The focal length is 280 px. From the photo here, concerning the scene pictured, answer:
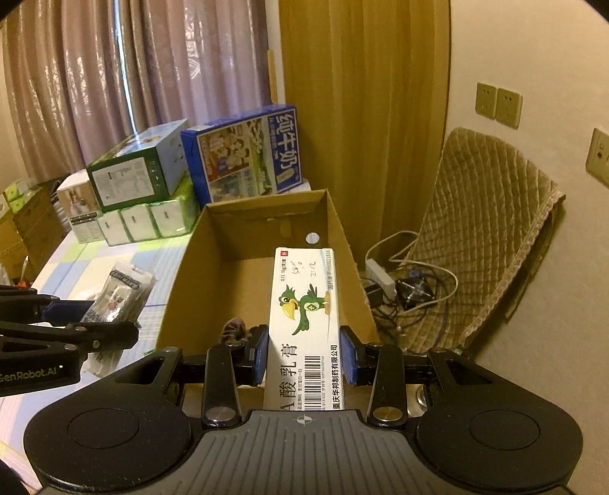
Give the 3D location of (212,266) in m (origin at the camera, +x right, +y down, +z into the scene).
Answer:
(-0.156, 0.005, 0.466)

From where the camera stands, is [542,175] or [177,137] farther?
[177,137]

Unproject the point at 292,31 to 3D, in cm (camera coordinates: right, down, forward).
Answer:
(-3.0, -58.8, 54.5)

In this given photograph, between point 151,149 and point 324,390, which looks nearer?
point 324,390

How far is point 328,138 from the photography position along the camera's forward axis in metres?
0.752

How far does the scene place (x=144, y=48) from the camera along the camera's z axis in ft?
3.307

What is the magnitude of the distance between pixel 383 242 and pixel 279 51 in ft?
2.345

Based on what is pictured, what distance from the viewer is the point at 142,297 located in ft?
0.575

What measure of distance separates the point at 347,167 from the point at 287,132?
0.770 ft

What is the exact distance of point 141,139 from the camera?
565 millimetres

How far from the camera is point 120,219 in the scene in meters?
0.576

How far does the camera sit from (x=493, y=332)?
67.8cm

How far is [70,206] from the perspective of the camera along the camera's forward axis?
560 mm

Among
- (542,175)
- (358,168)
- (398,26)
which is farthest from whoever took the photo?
(358,168)

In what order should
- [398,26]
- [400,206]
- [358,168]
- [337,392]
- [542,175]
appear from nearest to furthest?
[337,392]
[542,175]
[398,26]
[358,168]
[400,206]

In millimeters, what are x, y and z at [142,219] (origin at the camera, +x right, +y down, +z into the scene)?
(-380, -103, 585)

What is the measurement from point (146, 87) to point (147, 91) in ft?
0.075

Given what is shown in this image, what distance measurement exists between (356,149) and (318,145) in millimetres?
118

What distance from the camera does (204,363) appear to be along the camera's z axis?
8.7cm

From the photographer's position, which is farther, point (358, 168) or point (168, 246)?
point (358, 168)

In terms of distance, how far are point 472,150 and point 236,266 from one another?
638 millimetres

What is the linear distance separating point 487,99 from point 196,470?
2.746 feet

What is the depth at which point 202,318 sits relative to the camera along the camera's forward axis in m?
0.383
